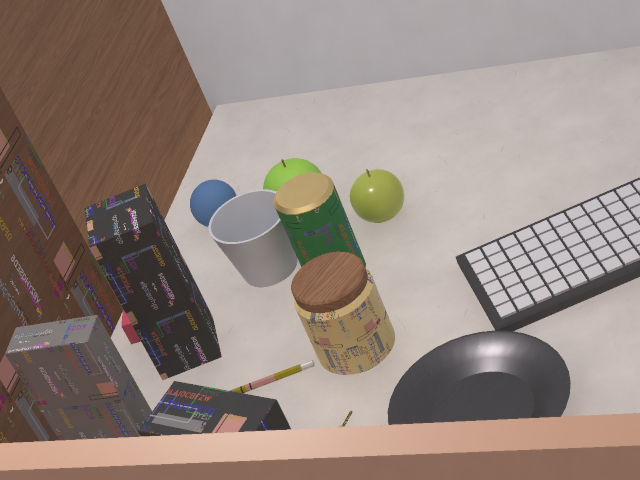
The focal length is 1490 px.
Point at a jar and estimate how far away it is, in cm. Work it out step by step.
Pixel: (342, 313)
Opposite edges: (318, 257), (368, 369)
Span in the image = sqrt((368 - 318)^2 + (369 - 257)^2) = 123 px
Real span ≈ 12.2 cm
Distance from the camera = focal length * real span / span in the image = 1490 * 12.2 / 123 = 147.8 cm
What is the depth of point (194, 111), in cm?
364.6
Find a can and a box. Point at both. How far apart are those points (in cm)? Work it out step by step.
Can: at (314, 217), depth ≈ 153.1 cm
Box: at (78, 379), depth ≈ 144.4 cm
Gap in the image plane ≈ 27.8 cm
Depth gap = 153.1 - 144.4 = 8.7 cm
Distance = sqrt(gap in the image plane^2 + depth gap^2) = sqrt(27.8^2 + 8.7^2) = 29.1 cm
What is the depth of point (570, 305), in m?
1.463
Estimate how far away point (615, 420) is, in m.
0.699
